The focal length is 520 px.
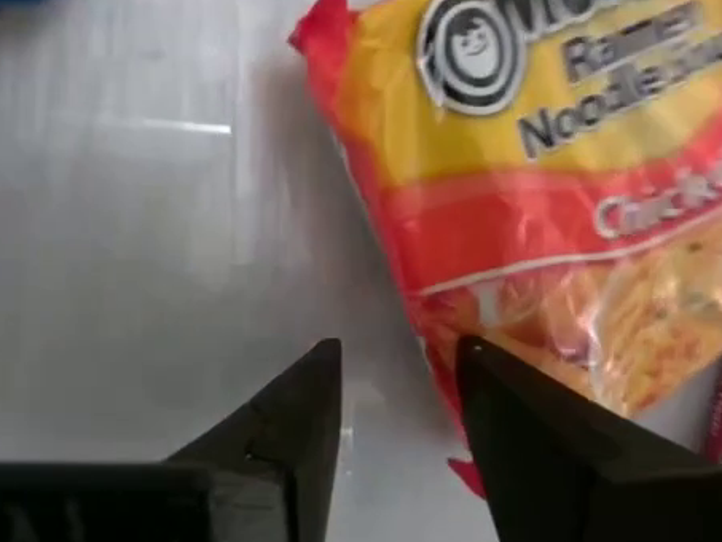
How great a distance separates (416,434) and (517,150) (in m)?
0.079

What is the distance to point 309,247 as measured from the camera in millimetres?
116

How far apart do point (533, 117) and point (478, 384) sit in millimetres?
49

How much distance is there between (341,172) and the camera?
0.118 m

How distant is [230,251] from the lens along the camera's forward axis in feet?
0.355

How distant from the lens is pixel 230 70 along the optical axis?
0.104m

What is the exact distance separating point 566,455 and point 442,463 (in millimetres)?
83

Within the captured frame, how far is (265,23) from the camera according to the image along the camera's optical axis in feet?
0.349

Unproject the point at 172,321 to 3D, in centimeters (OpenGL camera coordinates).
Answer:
(-3.8, -1.0, -10.4)

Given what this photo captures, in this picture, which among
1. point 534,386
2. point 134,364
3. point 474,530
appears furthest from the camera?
point 474,530

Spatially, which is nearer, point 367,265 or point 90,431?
point 90,431

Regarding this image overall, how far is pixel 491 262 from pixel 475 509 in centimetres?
8.9

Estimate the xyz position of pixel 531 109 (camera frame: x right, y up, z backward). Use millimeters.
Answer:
(31, 29, -93)

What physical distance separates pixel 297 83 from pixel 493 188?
0.163 feet

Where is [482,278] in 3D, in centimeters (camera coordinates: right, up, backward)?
(2.2, -0.1, -9.4)

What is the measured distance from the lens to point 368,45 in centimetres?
8.8

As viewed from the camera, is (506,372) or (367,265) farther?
(367,265)

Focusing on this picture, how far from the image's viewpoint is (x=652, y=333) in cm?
10.9

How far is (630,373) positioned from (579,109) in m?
0.056

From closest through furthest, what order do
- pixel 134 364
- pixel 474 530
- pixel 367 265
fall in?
1. pixel 134 364
2. pixel 367 265
3. pixel 474 530

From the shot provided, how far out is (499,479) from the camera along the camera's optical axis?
84 millimetres

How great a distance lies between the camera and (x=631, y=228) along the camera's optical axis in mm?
101

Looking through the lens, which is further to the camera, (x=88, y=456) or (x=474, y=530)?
(x=474, y=530)
